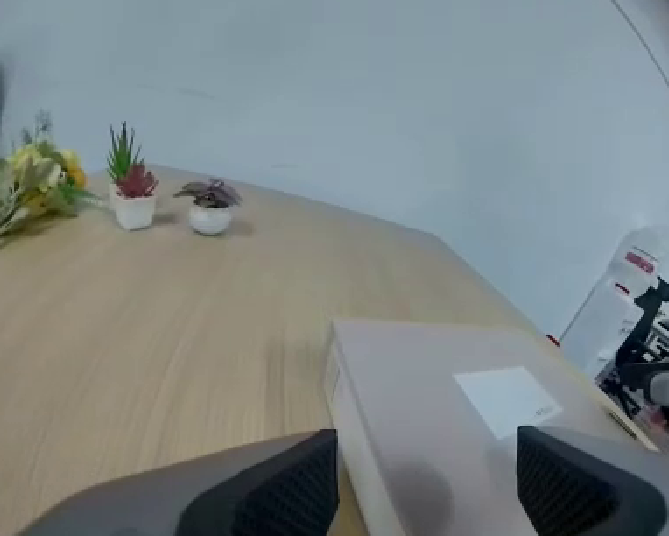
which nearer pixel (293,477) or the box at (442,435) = pixel (293,477)
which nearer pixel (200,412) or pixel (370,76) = pixel (200,412)
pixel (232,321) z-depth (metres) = 0.253
